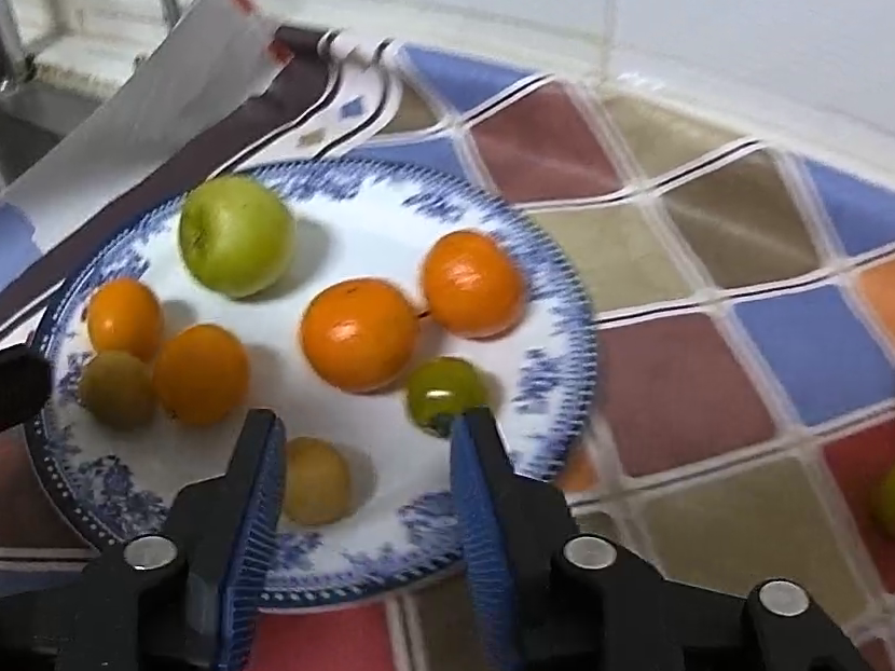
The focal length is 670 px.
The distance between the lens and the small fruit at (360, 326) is 22 centimetres.
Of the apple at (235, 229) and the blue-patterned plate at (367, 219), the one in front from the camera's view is the apple.
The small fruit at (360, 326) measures 4 centimetres across.
